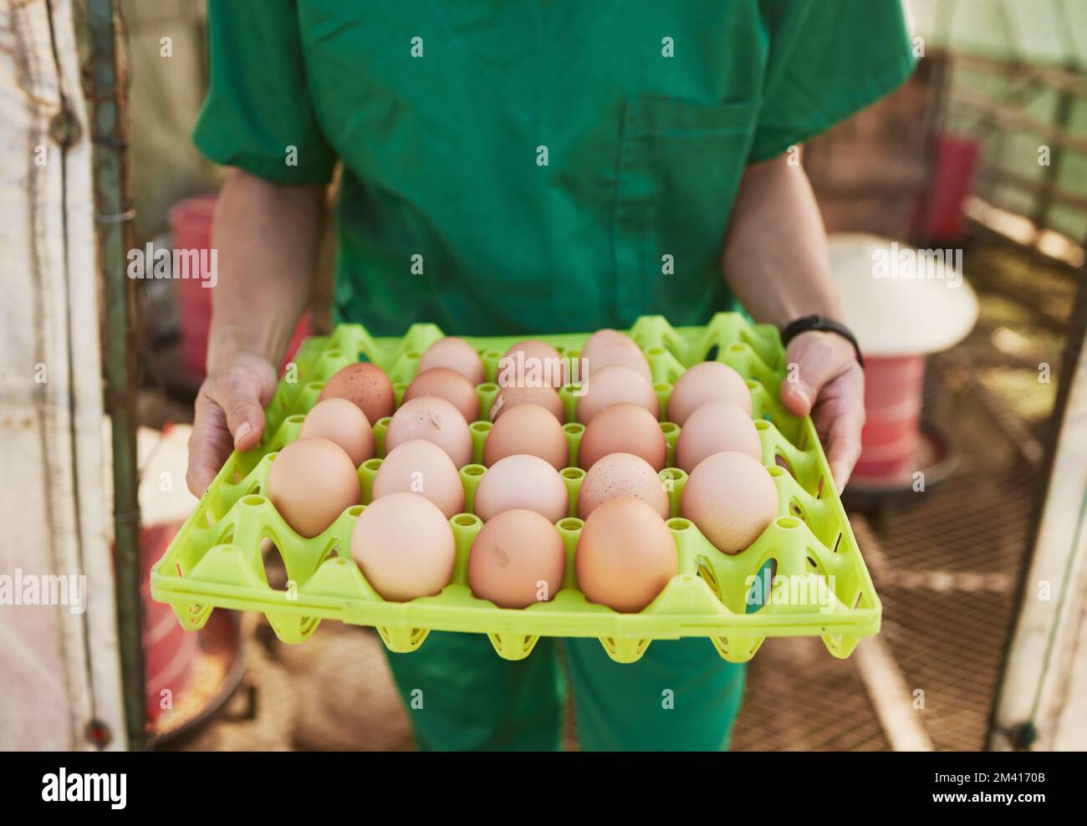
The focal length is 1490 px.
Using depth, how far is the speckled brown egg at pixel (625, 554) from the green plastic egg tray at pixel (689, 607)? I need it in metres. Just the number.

0.037

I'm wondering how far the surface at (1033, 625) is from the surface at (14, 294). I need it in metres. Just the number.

0.598

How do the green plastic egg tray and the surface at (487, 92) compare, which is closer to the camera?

green plastic egg tray

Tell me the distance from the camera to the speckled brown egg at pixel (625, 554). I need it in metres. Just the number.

0.664

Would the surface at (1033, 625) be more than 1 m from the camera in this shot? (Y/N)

N

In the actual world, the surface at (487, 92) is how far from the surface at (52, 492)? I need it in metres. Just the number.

0.329

